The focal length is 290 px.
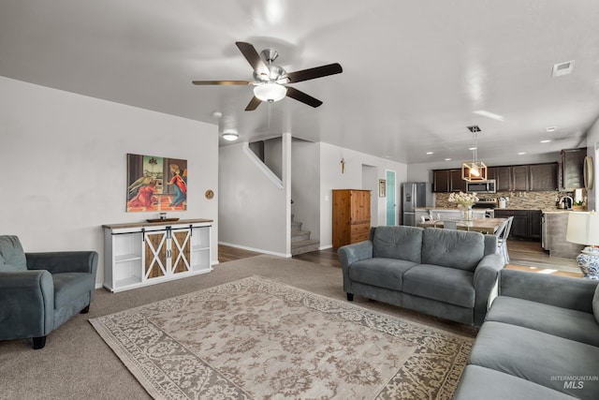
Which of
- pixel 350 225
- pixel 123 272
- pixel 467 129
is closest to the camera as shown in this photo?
pixel 123 272

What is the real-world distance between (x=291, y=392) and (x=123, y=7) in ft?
9.53

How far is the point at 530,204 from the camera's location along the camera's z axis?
29.4 feet

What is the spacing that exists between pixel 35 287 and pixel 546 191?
11.4 metres

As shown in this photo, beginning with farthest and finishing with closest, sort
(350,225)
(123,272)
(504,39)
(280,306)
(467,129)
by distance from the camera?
(350,225), (467,129), (123,272), (280,306), (504,39)

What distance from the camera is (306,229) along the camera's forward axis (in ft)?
24.0

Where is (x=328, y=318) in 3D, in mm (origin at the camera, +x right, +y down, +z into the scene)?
(303, 1220, 3002)

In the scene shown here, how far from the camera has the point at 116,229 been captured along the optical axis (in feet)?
12.7

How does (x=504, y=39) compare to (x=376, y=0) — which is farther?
(x=504, y=39)

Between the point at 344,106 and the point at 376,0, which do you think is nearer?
the point at 376,0

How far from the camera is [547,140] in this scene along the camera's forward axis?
262 inches

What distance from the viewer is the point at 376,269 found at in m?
3.31

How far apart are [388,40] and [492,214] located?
784 centimetres

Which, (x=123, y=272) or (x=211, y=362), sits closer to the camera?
(x=211, y=362)

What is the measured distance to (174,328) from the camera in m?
2.79

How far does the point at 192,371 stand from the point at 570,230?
3305 mm

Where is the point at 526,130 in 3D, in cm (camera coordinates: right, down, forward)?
(441, -134, 568)

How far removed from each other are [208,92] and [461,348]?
12.7 ft

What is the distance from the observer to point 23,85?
3502mm

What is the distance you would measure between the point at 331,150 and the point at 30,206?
5.74 meters

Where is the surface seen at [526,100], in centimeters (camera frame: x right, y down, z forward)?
(308, -135, 397)

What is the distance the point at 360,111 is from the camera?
14.9ft

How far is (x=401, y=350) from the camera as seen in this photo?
2.37 meters
